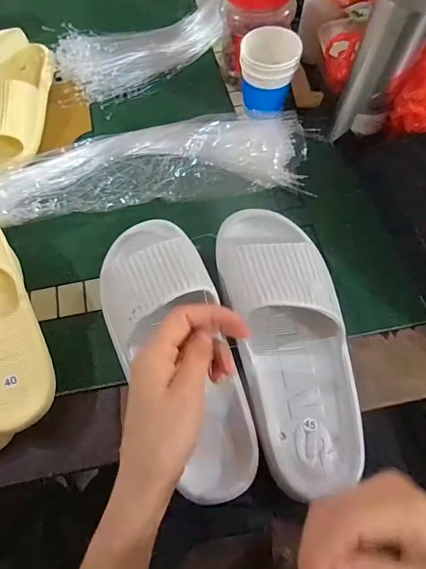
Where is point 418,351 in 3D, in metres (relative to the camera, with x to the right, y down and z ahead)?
(0.208, 0.069, 0.439)

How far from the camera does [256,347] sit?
0.411 m

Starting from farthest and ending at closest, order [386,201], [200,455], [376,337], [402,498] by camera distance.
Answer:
[386,201]
[376,337]
[200,455]
[402,498]

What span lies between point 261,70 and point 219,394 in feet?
1.277

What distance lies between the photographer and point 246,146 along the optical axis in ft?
1.650

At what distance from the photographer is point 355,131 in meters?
0.524

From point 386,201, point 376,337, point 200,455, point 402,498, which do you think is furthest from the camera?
point 386,201

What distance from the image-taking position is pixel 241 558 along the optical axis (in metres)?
0.411

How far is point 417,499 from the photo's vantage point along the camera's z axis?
0.767 ft

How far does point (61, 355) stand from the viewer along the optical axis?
0.422 metres

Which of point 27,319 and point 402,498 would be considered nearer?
point 402,498

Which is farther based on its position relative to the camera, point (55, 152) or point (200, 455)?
point (55, 152)

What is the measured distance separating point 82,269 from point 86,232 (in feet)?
0.148

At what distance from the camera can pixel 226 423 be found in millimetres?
384

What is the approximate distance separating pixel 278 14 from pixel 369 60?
0.525 feet

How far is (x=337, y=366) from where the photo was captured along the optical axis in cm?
40.9

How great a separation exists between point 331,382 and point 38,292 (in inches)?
12.71

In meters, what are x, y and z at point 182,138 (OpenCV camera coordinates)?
(-0.039, -0.183, 0.519)

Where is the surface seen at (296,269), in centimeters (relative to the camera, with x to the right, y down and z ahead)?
(8.0, -1.5, 40.9)

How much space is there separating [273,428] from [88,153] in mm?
393

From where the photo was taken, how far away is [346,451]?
384 mm

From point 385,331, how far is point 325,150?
0.786 ft

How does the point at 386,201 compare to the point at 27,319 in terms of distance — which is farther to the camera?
the point at 386,201
